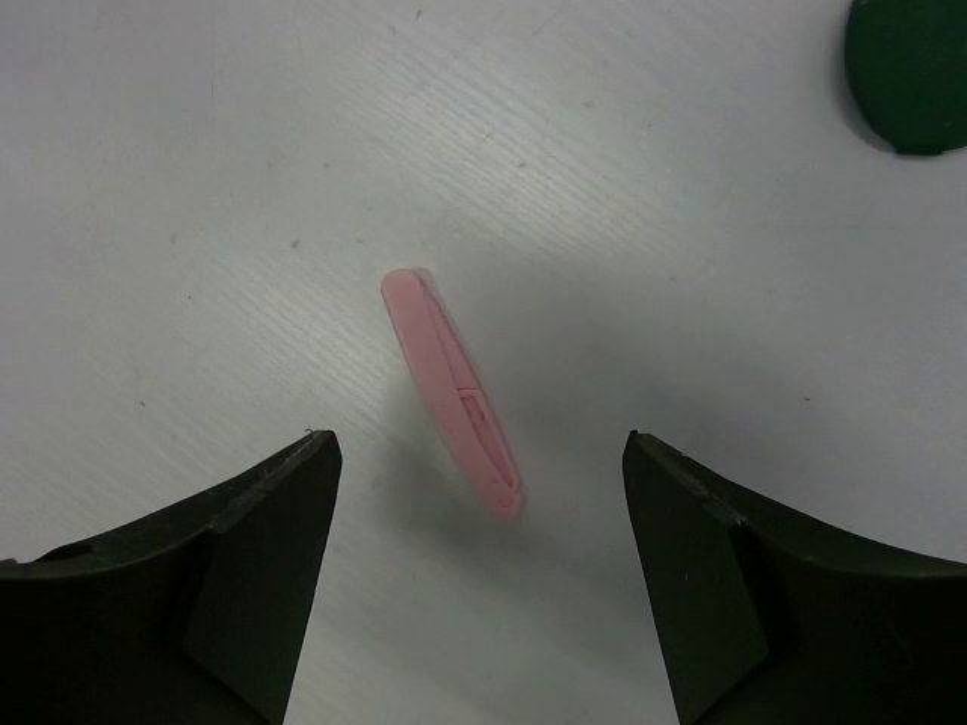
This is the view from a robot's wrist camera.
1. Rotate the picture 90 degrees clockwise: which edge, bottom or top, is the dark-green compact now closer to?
bottom
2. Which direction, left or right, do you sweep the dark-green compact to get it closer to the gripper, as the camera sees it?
left
